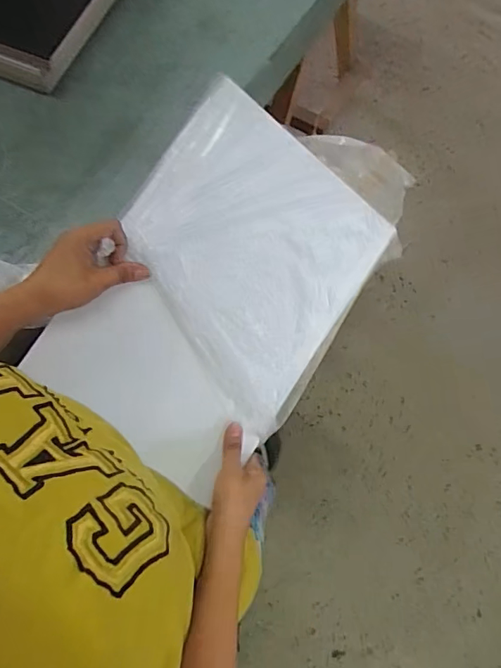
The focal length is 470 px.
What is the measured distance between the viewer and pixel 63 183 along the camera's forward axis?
64.3cm

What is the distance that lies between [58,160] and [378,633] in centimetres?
131.5

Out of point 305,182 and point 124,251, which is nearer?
point 124,251

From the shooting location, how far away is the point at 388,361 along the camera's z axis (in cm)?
144.9

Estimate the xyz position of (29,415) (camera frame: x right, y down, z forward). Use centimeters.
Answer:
(-14.2, 5.3, 30.5)

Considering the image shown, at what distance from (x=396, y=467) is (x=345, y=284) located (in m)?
0.968

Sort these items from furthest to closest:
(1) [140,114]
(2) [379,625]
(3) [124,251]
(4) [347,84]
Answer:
(4) [347,84] > (2) [379,625] > (1) [140,114] > (3) [124,251]

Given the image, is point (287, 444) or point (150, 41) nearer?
point (150, 41)

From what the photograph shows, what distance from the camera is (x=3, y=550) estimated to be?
0.219 meters

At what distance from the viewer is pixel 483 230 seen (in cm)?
162.3

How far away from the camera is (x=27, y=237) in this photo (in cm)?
61.1

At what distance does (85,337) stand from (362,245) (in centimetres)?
32.2

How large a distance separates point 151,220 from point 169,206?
0.024m

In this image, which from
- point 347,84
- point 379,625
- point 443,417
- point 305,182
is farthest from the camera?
point 347,84

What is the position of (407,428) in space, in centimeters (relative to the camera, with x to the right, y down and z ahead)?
(45.7, 27.6, 138.3)

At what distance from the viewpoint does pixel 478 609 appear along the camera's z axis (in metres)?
1.225

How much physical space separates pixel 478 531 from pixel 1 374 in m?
1.351

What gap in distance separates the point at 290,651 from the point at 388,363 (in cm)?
82.9

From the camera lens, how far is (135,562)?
258mm

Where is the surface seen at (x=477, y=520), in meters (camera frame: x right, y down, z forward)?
(0.623, 0.513, 1.300)

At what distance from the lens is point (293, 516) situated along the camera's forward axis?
1.332m

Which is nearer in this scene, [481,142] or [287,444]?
[287,444]

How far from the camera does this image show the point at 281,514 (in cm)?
133.2
